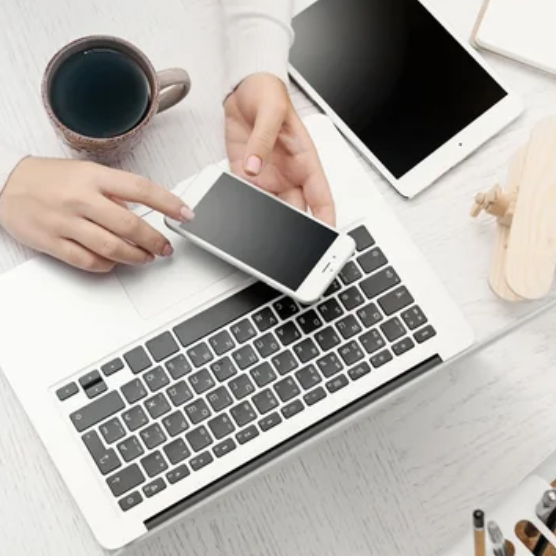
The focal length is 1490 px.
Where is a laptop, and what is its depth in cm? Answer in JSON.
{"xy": [209, 357], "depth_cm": 113.1}
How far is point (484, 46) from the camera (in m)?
1.26
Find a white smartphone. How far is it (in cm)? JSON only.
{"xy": [263, 234], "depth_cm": 113.6}
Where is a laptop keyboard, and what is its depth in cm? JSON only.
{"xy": [239, 374], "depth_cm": 112.9}
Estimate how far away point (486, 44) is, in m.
1.26
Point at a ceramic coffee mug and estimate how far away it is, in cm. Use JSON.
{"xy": [107, 95], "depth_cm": 116.8}
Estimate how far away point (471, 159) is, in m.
1.25
